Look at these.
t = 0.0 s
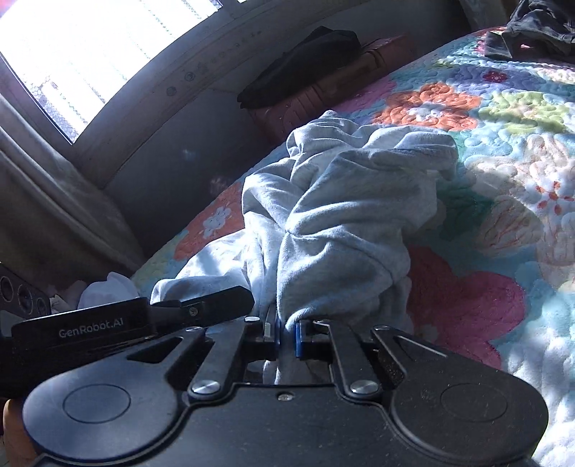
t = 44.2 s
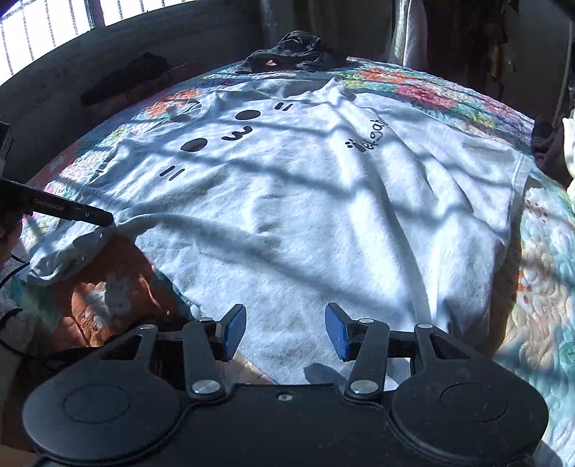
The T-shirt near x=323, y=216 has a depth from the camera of 26.1 cm.
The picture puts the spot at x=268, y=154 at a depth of 33.7 cm.
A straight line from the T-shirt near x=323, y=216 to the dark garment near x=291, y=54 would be 70.2 cm long.
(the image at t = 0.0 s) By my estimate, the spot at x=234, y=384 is 5.9 cm from the camera.
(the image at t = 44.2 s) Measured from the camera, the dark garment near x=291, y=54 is 66.9 cm away.
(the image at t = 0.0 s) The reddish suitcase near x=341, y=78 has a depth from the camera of 46.2 cm.
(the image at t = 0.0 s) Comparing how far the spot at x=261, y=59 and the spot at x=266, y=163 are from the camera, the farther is the spot at x=261, y=59.
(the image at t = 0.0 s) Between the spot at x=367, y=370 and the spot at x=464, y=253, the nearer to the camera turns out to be the spot at x=367, y=370.
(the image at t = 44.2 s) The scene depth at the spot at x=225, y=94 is 50.7 cm.
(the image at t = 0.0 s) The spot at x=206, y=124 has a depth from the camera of 70.5 cm.
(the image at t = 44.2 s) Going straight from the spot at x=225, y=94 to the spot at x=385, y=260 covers 50.1 cm.
